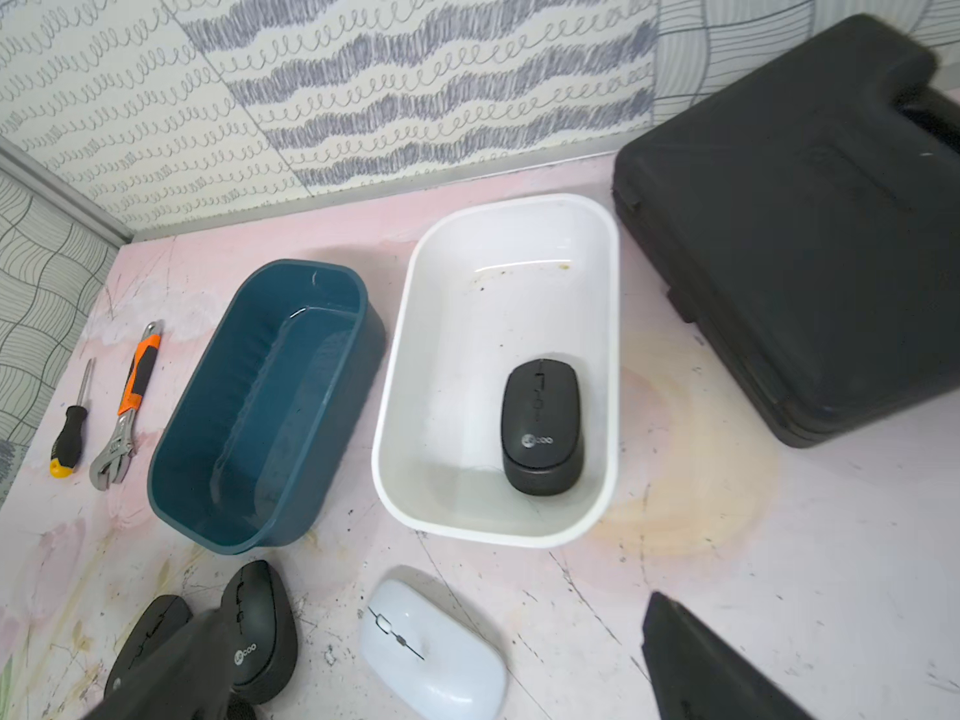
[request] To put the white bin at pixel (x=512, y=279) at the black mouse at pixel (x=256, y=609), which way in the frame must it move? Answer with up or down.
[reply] down
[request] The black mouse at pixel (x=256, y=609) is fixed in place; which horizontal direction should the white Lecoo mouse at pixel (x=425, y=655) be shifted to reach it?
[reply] left
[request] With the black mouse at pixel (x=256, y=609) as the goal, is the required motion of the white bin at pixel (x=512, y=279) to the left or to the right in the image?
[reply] left
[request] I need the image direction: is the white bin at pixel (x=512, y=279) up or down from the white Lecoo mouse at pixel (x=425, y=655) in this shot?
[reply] up
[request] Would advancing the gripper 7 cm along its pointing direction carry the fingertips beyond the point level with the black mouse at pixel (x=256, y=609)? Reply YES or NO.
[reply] NO
